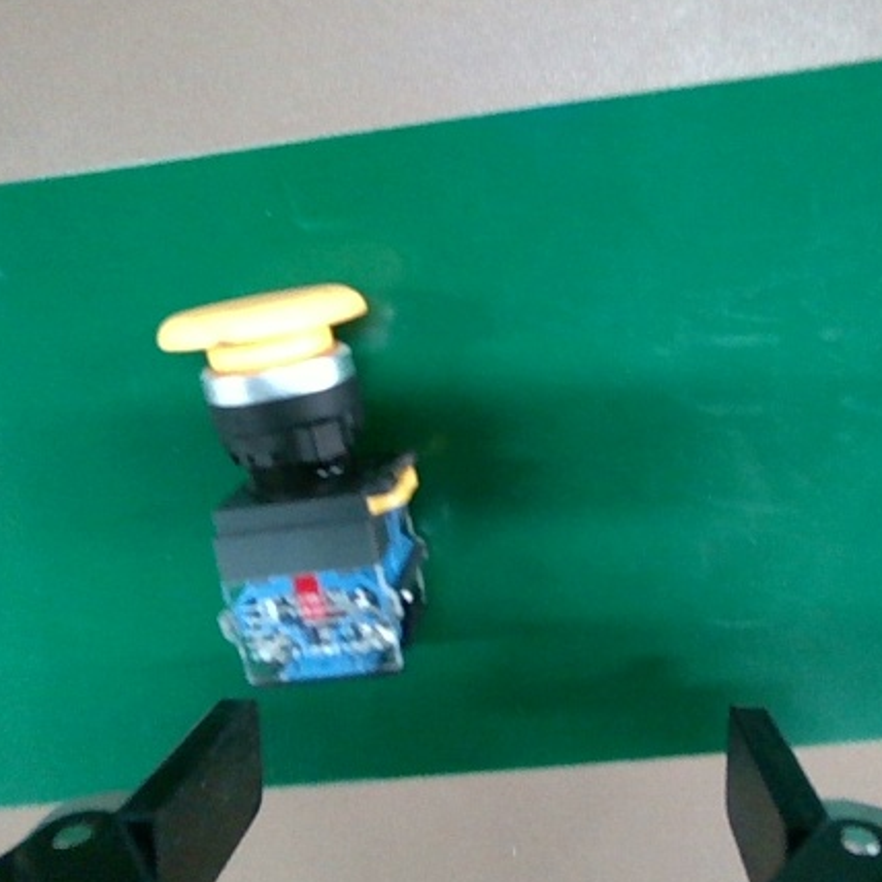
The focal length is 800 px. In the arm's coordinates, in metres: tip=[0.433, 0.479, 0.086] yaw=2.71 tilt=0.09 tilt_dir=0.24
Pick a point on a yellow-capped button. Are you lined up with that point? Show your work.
Yellow-capped button: pixel (266, 330)
Where the gripper would land: (513, 674)
Offset right in the image ≈ -0.044 m
Offset up in the image ≈ 0.081 m
Image right, in the arm's axes = (cos(yaw), sin(yaw)) = (cos(2.71), sin(2.71)) = (-0.908, 0.418)
Image up, in the arm's axes = (-sin(yaw), cos(yaw)) = (-0.418, -0.908)
Move = offset right · image right + offset up · image up = -0.044 · (-0.908, 0.418) + 0.081 · (-0.418, -0.908) = (0.006, -0.092) m
New position = tip + move = (0.433, 0.479) + (0.006, -0.092) = (0.439, 0.387) m
Length of the move = √(0.006² + (-0.092)²) = 0.092 m
Lined up (within 0.02 m)? 0.092 ≥ 0.02, so no
